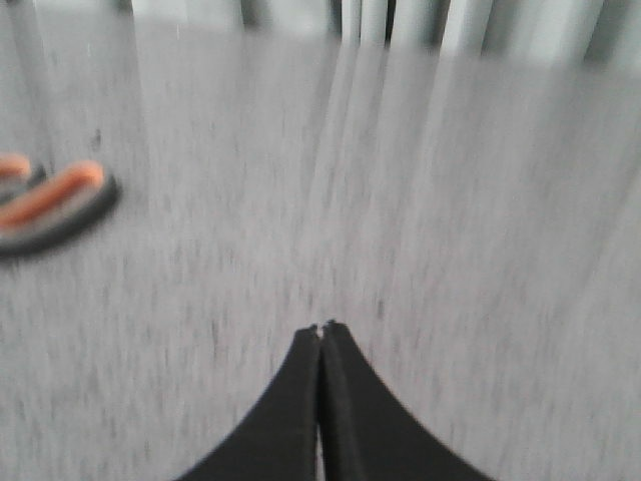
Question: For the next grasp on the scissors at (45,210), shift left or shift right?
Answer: I'd say left.

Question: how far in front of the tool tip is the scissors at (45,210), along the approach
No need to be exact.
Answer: 0.14 metres in the pointing direction.

